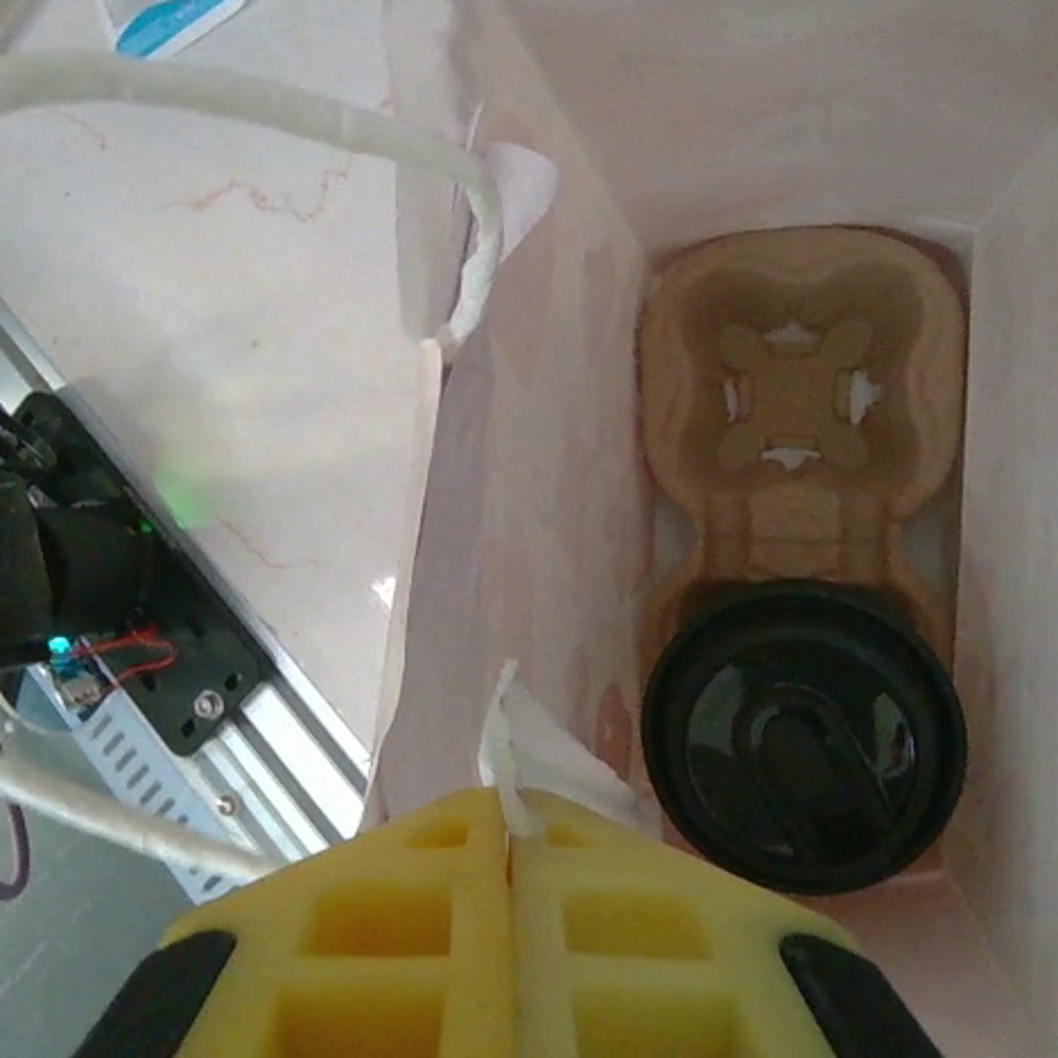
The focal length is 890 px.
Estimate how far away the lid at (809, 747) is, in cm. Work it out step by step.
Physical size ≈ 8.4 cm
Edges: (707, 611), (901, 869)
Apparent size = √((901 - 707)² + (869 - 611)²) = 323 px
Depth = focal length · physical size / apparent size = 890 · 8.4 / 323 = 23.1 cm
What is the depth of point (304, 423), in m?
0.420
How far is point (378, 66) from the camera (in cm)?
40.6
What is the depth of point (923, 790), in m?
0.232
